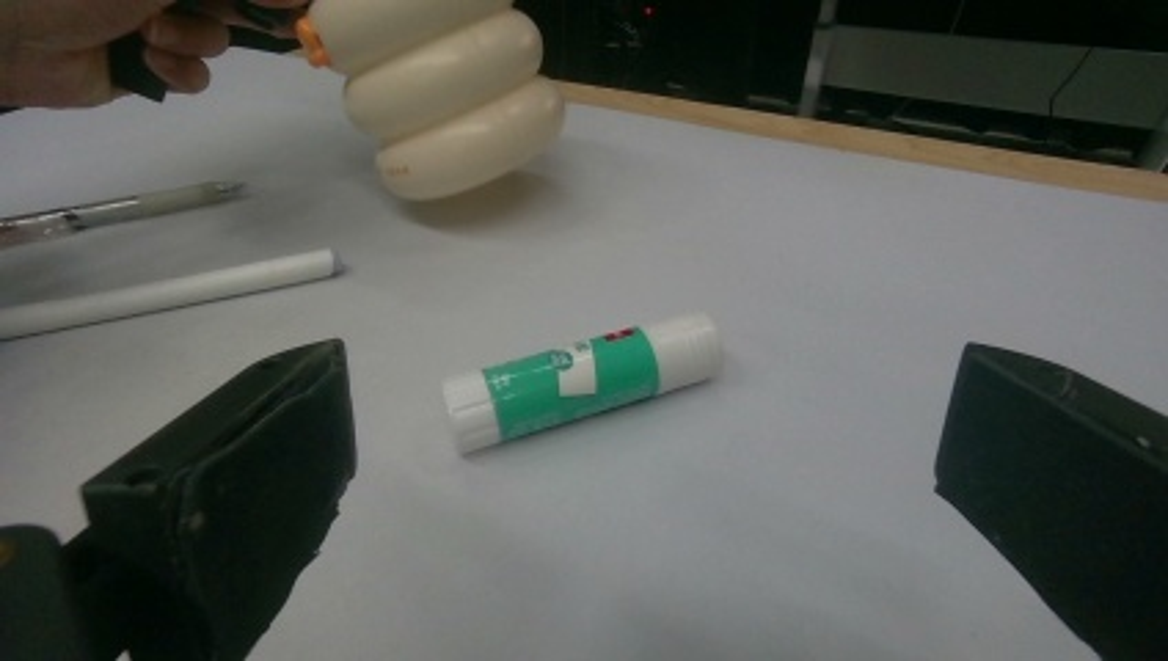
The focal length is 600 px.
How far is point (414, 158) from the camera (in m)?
0.273
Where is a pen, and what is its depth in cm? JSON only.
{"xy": [53, 224], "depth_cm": 31.7}
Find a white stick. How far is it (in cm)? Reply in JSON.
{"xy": [37, 318], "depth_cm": 25.2}
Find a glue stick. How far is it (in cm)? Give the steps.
Position in the image: (557, 386)
Endpoints: (449, 418), (716, 341)
Size in pixels = √((716 − 449)² + (418 − 341)²) = 278 px
Actual size ≈ 9.4 cm
Distance = focal length × actual size / size in pixels = 600 × 9.4 / 278 = 20.3 cm
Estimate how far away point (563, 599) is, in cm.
16.2
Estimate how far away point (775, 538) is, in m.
0.173
